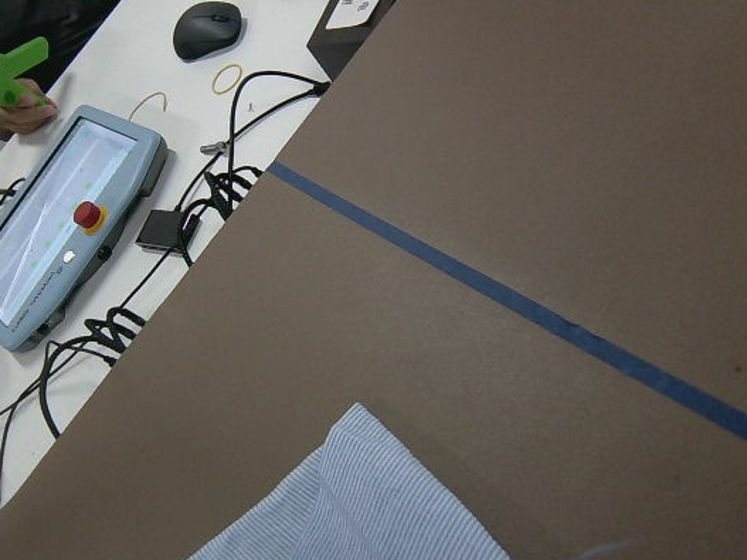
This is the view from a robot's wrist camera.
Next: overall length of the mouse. I'd put the mouse at 9.8 centimetres.
